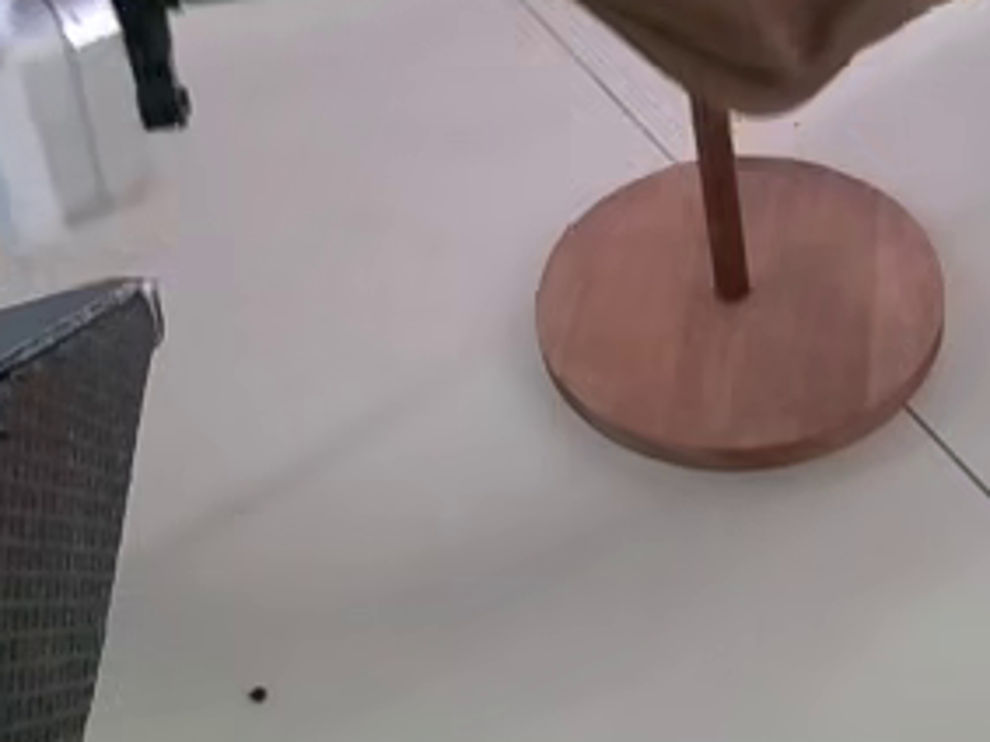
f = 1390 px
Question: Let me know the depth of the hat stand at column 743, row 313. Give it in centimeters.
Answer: 48.0 centimeters

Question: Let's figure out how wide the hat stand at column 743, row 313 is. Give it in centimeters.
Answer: 13.8 centimeters

